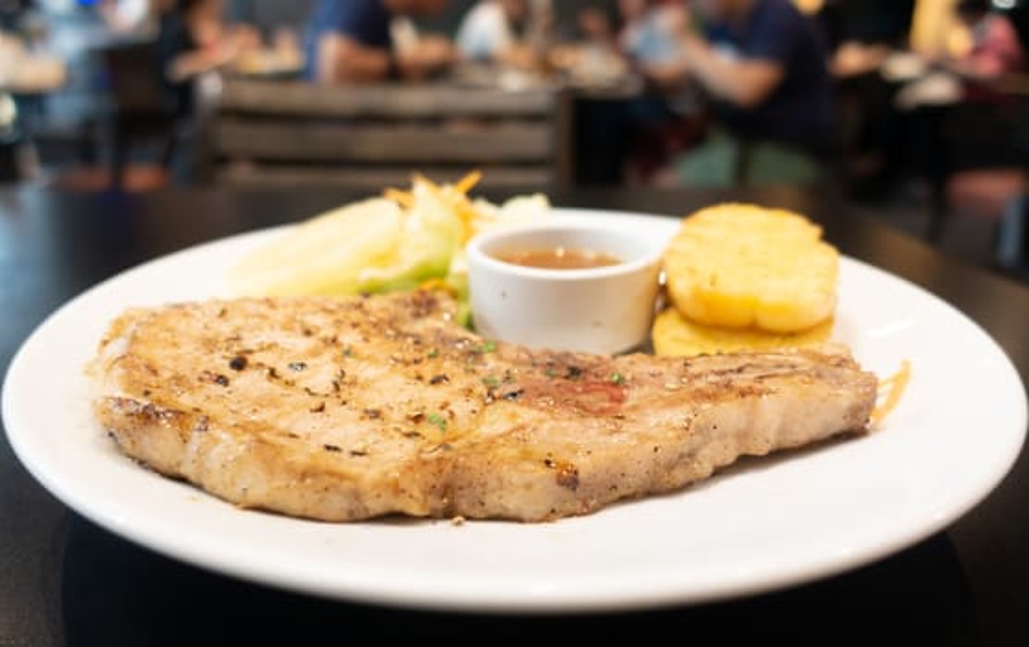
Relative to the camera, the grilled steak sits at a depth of 12.8 inches.
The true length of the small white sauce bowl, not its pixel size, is 2.5 inches.
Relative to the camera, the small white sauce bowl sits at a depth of 16.1 inches.
